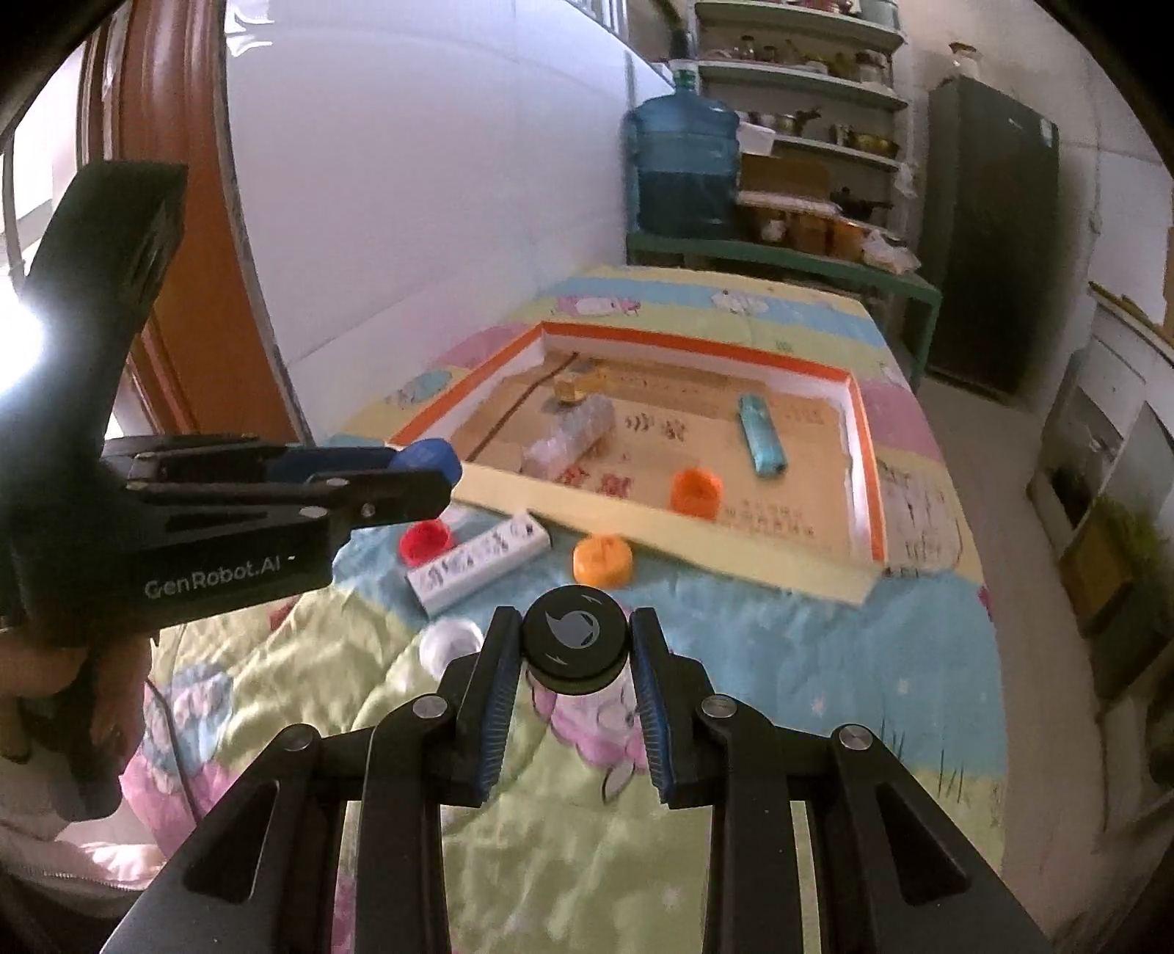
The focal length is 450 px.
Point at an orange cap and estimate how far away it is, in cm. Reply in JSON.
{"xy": [601, 561], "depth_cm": 22.1}
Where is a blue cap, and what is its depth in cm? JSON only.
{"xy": [434, 452], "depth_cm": 16.8}
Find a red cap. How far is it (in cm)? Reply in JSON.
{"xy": [425, 538], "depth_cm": 24.4}
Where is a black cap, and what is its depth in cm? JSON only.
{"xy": [572, 630], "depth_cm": 11.7}
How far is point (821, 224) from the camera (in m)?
0.842
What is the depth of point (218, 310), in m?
0.221
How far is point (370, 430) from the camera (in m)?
0.350
